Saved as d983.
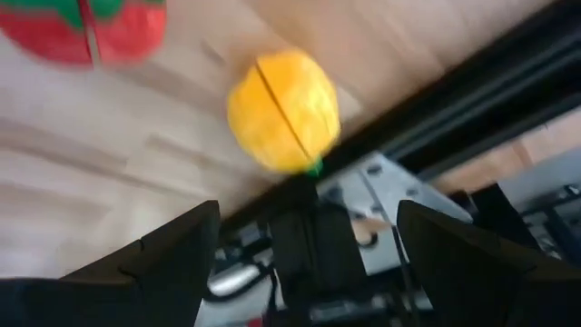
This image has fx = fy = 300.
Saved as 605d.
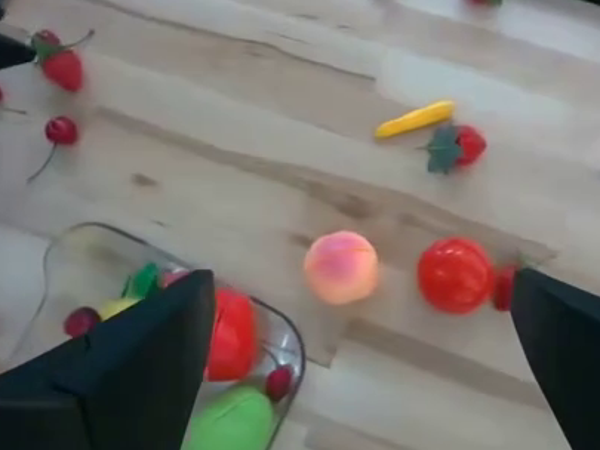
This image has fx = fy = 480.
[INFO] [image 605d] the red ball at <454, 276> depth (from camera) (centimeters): 32.8
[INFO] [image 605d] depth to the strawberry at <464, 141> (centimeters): 35.0
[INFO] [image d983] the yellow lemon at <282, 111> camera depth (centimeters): 10.9
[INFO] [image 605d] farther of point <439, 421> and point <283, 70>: point <283, 70>
